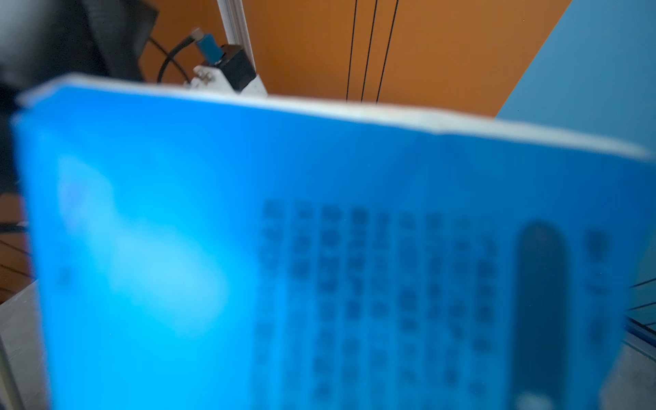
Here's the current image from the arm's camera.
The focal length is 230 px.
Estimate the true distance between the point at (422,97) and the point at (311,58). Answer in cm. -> 26.8 centimetres.
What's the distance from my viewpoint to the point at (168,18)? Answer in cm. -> 49.7 centimetres.
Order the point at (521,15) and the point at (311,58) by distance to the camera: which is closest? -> The point at (521,15).
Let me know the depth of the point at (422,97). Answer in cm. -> 42.5 centimetres.
